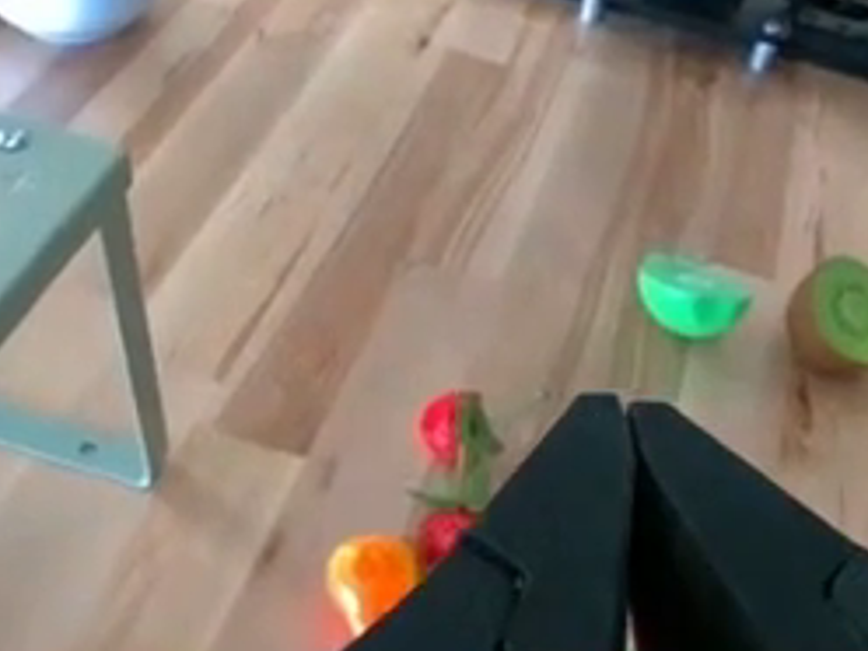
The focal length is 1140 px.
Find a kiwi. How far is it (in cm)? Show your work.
Pixel: (841, 316)
Edges: (843, 257), (843, 372)
Size in pixels = 372 − 257 = 115 px
Actual size ≈ 5.1 cm
Distance from the camera = focal length × actual size ÷ size in pixels = 1140 × 5.1 ÷ 115 = 50.6 cm
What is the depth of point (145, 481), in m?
0.405
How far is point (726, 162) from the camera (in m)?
0.599
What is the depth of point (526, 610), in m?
0.066
